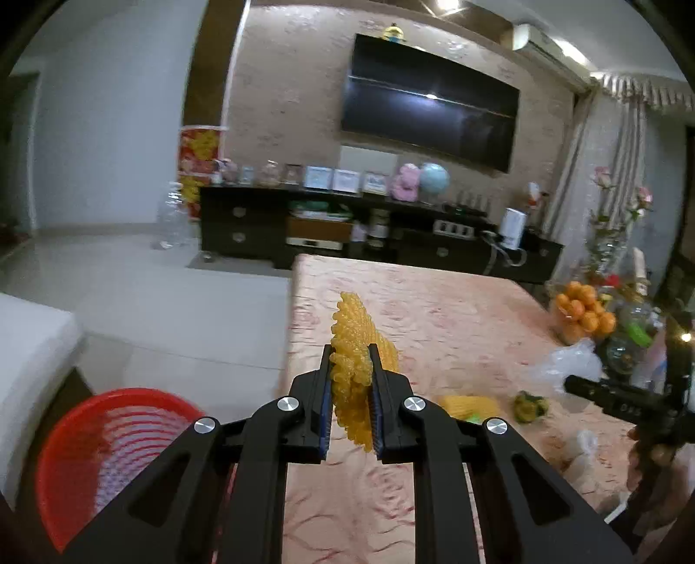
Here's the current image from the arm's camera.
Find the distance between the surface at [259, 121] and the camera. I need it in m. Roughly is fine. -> 1.4 m
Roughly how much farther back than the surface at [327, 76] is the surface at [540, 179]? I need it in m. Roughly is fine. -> 0.4 m
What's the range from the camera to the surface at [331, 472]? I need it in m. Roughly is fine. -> 0.2 m
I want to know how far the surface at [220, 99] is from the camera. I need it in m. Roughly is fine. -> 1.3 m
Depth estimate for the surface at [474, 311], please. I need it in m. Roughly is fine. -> 0.5 m
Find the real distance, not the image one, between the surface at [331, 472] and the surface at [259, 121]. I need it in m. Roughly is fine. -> 1.8 m
